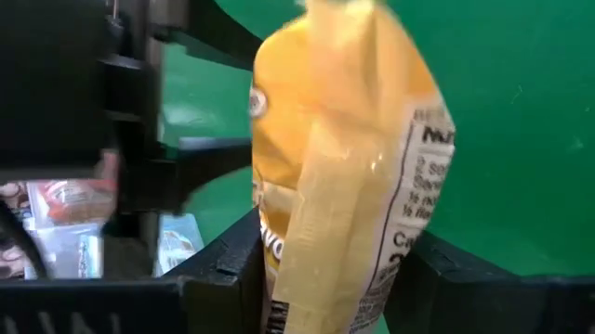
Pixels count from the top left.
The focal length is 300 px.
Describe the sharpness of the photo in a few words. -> Slightly blurry overall
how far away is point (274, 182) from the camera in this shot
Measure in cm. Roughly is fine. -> 7 centimetres
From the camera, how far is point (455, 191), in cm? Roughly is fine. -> 13 centimetres
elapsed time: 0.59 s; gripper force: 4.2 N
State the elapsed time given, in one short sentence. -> The elapsed time is 0.59 s.
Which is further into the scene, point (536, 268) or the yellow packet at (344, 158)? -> point (536, 268)
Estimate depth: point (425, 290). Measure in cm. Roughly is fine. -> 7 centimetres
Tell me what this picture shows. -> A yellow-orange packet with a nutrition label is held between dark gripper fingers above a green surface, with some other packaged items at the left edge.
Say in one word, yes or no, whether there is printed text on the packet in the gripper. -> Yes
